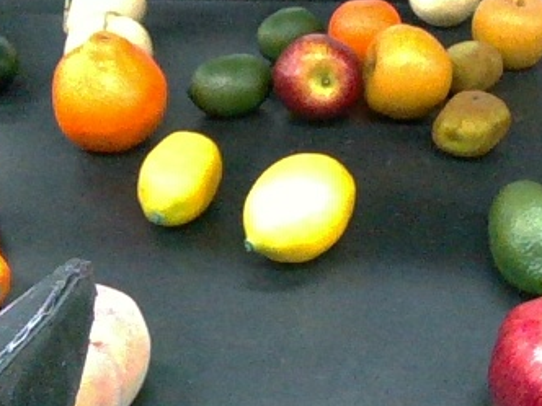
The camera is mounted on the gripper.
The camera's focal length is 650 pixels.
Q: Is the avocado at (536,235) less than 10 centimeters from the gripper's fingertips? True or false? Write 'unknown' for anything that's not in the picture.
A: false
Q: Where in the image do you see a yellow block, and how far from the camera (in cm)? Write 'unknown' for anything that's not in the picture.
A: unknown
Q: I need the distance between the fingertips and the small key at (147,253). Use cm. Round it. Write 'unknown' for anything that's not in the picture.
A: unknown
